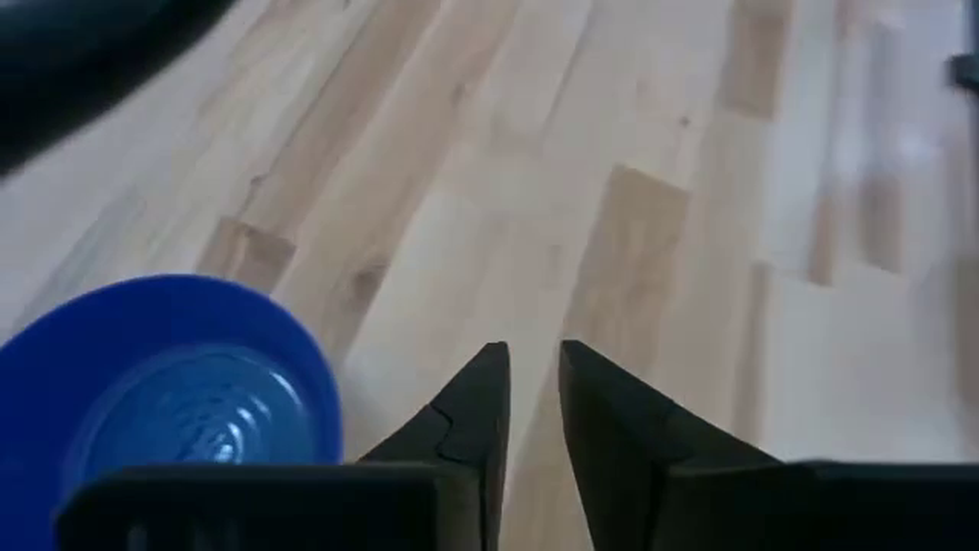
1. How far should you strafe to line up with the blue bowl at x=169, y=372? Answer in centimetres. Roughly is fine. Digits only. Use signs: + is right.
-15
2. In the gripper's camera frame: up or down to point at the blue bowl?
down
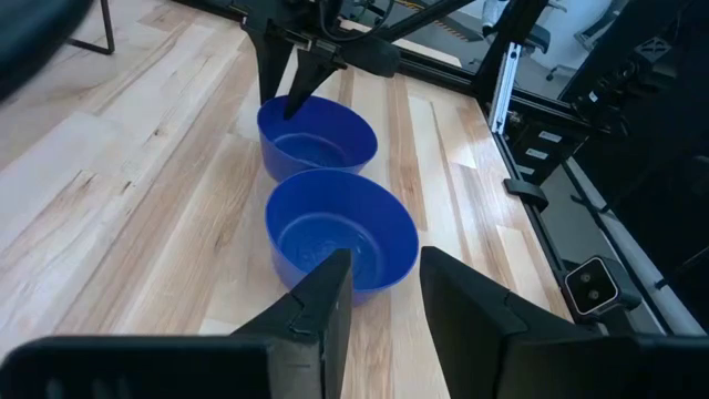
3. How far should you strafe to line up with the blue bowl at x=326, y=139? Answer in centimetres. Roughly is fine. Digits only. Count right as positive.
-5
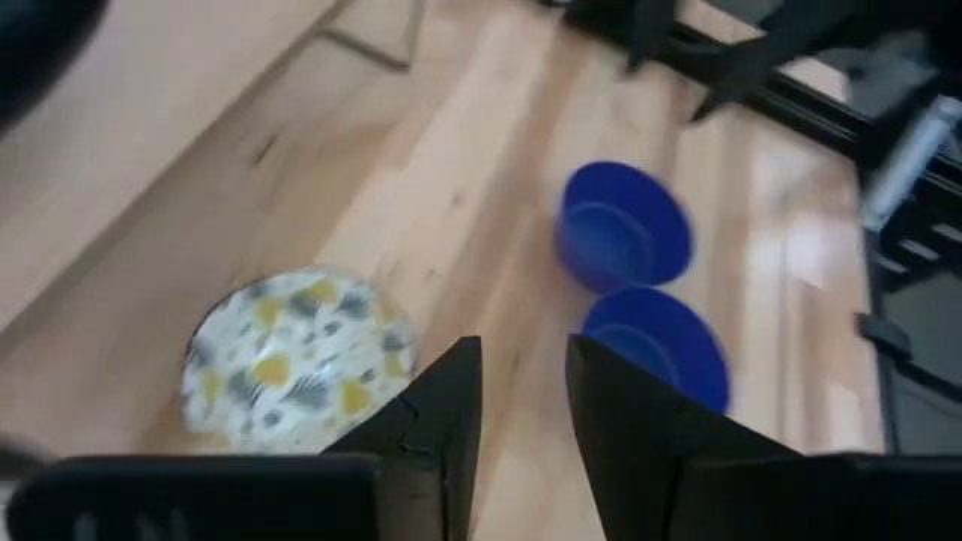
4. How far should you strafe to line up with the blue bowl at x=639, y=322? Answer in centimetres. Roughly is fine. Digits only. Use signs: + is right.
11
